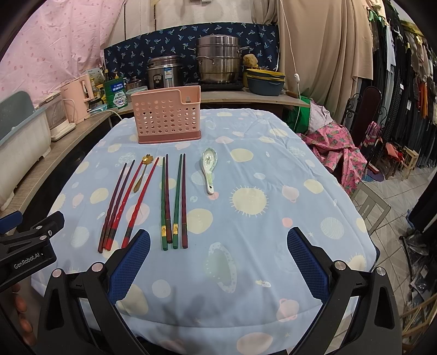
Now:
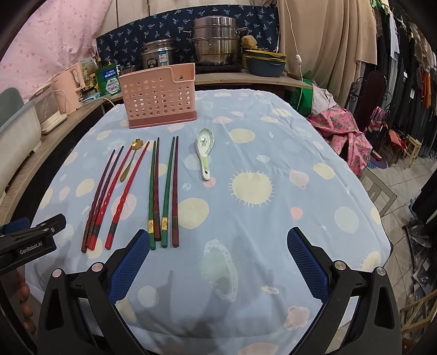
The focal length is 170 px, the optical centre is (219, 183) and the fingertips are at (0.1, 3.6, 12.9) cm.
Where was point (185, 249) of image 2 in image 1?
[192, 250]
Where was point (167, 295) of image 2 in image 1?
[175, 288]
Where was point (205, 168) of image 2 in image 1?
[209, 183]
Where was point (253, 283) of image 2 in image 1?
[249, 278]
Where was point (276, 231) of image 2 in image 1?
[269, 237]
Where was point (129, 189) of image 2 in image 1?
[142, 199]
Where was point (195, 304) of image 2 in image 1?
[200, 296]
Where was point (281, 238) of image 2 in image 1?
[274, 243]
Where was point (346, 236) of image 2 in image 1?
[331, 242]
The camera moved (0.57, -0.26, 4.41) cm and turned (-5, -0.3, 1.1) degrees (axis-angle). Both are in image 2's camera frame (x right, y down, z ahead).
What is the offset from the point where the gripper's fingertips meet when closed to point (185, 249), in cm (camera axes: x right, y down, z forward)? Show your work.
Match in image 1: (192, 250)
Lens distortion: small
Corrected for the turn = (192, 250) rotated by (5, 0.3, -1.1) degrees = (195, 234)
Shift in y = 234 − 249 = -15 px
Pixels from centre = 234 − 183 = 51 px
Depth = (focal length × move down − pixels from centre × move ahead) ÷ shift = (170 × (-0.26) − 51 × 4.41) ÷ (-15) = (-44.2 − 224.91) ÷ (-15) = -269.11 ÷ (-15) = 17.9 cm
Right of the camera ≈ -3.9 cm
Down from the camera ≈ 7.4 cm
Offset = (right, down, depth) − fingertips = (-3.9, 7.4, 17.9) − (0.1, 3.6, 12.9) = (-4.0, 3.8, 5.0) cm
Between the fingers? no
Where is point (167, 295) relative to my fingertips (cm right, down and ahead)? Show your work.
Match in image 1: (175, 288)
Lens distortion: too large to triangulate
Estimated depth ≈ 14.4 cm
Right of the camera ≈ -5.5 cm
Down from the camera ≈ 11.8 cm
Offset = (right, down, depth) − fingertips = (-5.5, 11.8, 14.4) − (0.1, 3.6, 12.9) = (-5.6, 8.2, 1.5) cm
Between the fingers? no
